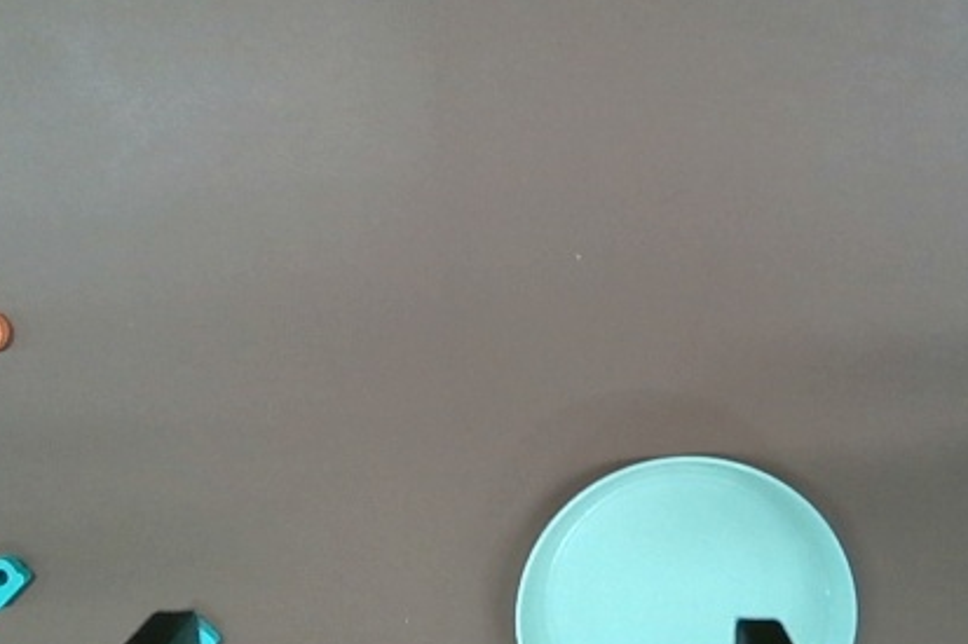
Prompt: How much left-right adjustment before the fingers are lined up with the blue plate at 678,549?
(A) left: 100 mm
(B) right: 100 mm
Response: B

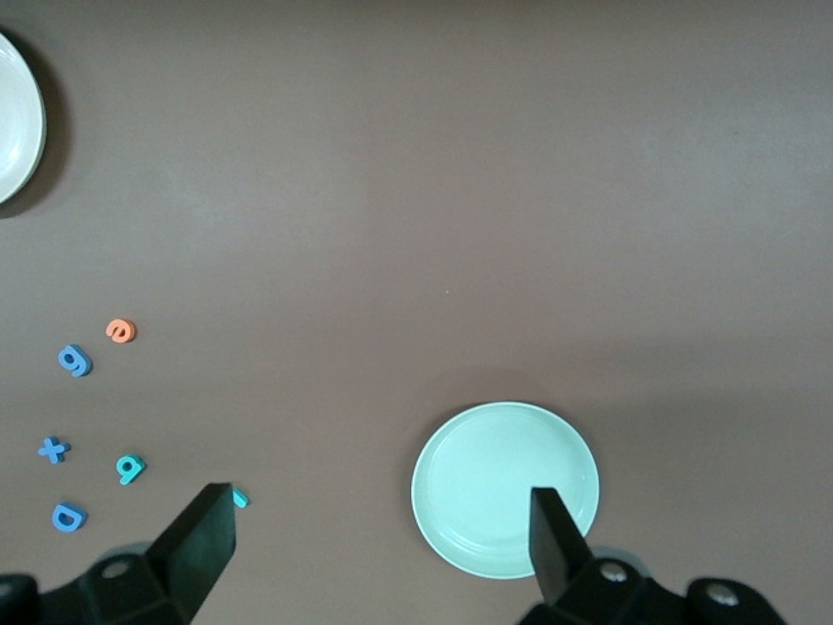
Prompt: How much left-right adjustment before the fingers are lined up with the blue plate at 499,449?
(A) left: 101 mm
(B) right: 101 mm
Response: B

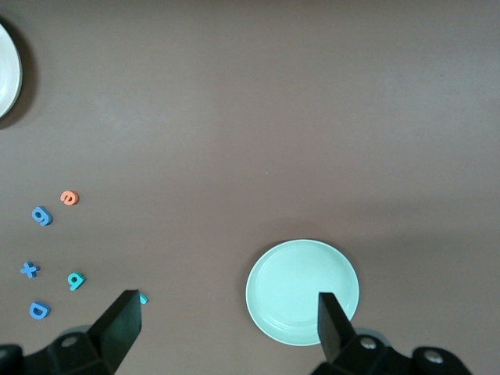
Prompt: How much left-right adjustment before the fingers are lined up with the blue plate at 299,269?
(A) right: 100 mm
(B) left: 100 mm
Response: A

